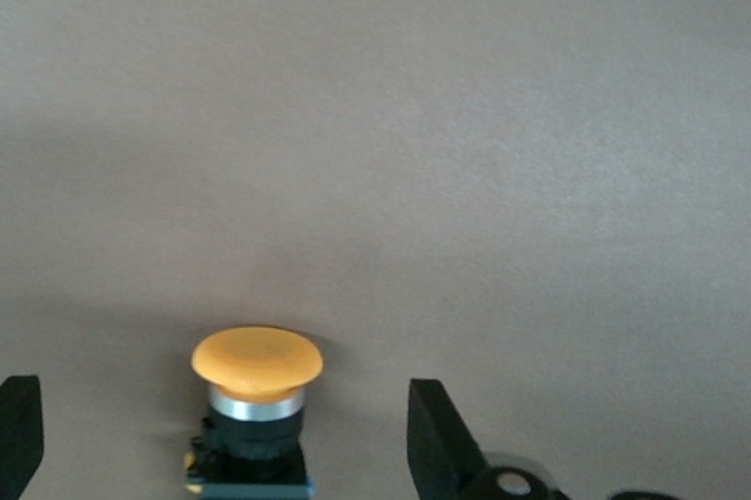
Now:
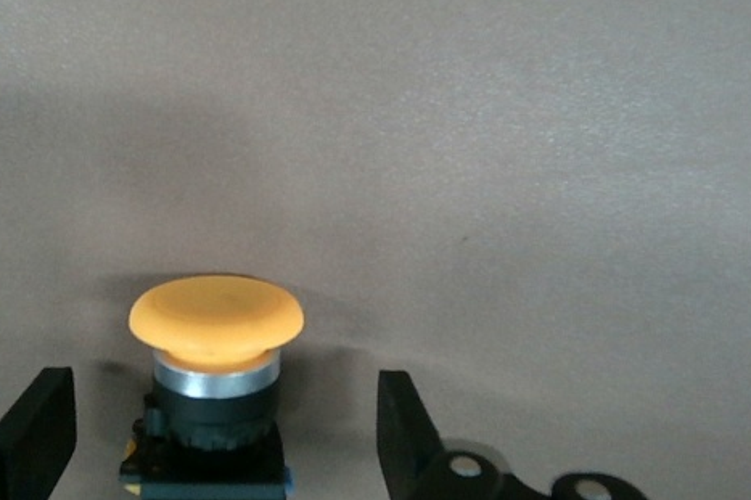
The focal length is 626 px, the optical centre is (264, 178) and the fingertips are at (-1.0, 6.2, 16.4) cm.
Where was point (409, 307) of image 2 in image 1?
[402, 352]
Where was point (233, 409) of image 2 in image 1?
[270, 429]
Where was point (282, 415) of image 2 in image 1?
[304, 433]
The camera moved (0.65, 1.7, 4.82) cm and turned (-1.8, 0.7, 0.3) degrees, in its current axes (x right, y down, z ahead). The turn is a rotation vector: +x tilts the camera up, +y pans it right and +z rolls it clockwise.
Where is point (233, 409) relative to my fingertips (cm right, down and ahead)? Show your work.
In image 1: (270, 429)
Lens distortion: small
With the camera's turn undone = (270, 429) rotated by (1.8, -0.7, -0.3) degrees = (264, 406)
Parallax in x = 264 - 233 = 31 px
Pixels from centre = 264 - 264 = 0 px
Depth = (focal length * move right - pixels from centre * move ahead) / parallax = (626 * 0.65 - 0 * 4.82) / 31 = (406.9 - 0) / 31 = 406.9 / 31 = 13.1 cm
Right of the camera = (x - centre x) * depth / focal length = (233 - 264) * 13.1 / 626 = -0.6 cm
Down from the camera = (y - centre y) * depth / focal length = (409 - 178) * 13.1 / 626 = 4.8 cm
Offset = (right, down, depth) - fingertips = (-0.6, 4.8, 13.1) - (-1.0, 6.2, 16.4) = (0.4, -1.4, -3.3) cm
Between the fingers? maybe
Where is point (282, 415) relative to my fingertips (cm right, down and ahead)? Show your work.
In image 1: (304, 433)
Lens distortion: small
With the camera's turn undone = (304, 433) rotated by (1.8, -0.7, -0.3) degrees = (297, 410)
Parallax in x = 297 - 282 = 15 px
Pixels from centre = 297 - 264 = 33 px
Depth = (focal length * move right - pixels from centre * move ahead) / parallax = (626 * 0.65 - 33 * 4.82) / 15 = (406.9 - 159.06) / 15 = 247.84 / 15 = 16.5 cm
Right of the camera = (x - centre x) * depth / focal length = (282 - 264) * 16.5 / 626 = 0.5 cm
Down from the camera = (y - centre y) * depth / focal length = (415 - 178) * 16.5 / 626 = 6.2 cm
Offset = (right, down, depth) - fingertips = (0.5, 6.2, 16.5) - (-1.0, 6.2, 16.4) = (1.5, 0.0, 0.1) cm
Between the fingers? yes
